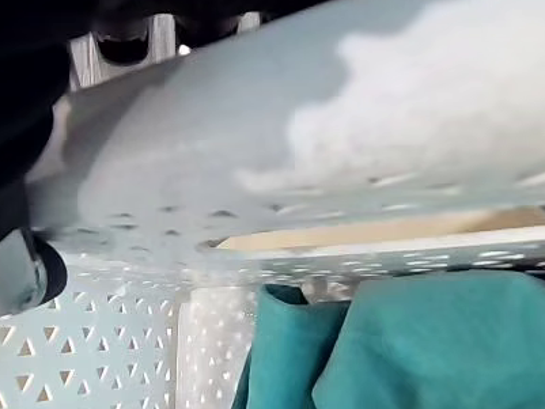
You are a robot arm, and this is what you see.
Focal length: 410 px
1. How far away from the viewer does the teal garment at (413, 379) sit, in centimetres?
16.7
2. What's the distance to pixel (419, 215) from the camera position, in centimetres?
8.1
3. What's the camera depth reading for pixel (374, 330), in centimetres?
17.2
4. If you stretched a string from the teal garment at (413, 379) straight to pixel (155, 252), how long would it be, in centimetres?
10.8
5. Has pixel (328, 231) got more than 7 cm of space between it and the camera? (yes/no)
yes
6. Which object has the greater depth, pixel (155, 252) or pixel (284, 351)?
pixel (284, 351)
